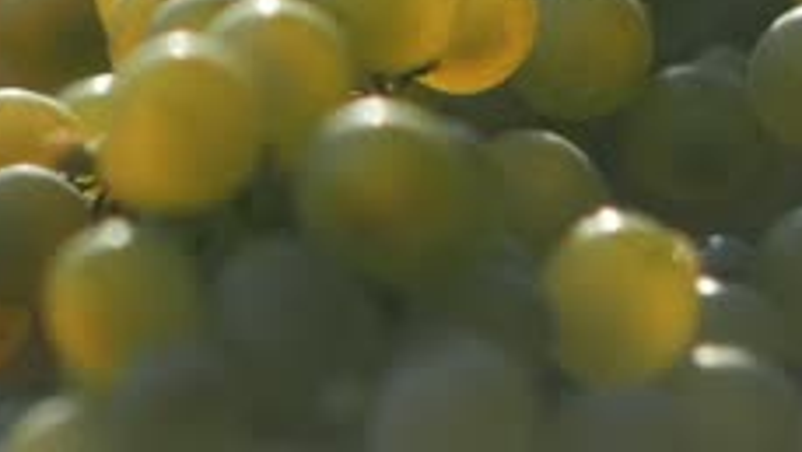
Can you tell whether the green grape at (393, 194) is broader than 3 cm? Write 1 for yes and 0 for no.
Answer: 0
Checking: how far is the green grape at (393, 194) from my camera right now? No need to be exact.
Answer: 32 cm from the camera.
